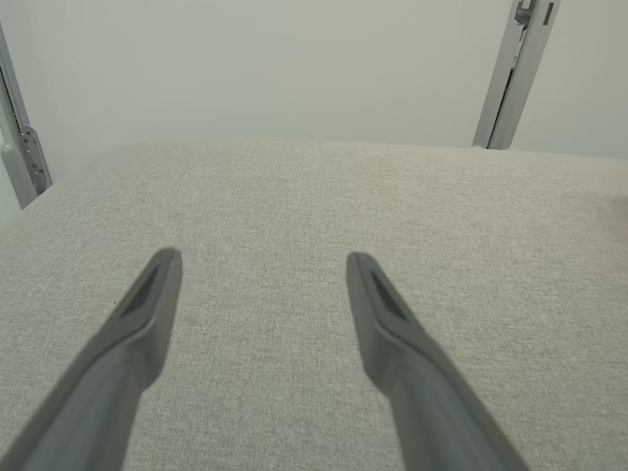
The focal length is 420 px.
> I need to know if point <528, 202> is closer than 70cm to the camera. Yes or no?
Yes
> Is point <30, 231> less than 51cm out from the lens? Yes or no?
Yes
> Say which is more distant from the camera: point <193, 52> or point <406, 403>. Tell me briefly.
Point <193, 52>.
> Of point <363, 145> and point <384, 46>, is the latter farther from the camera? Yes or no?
Yes
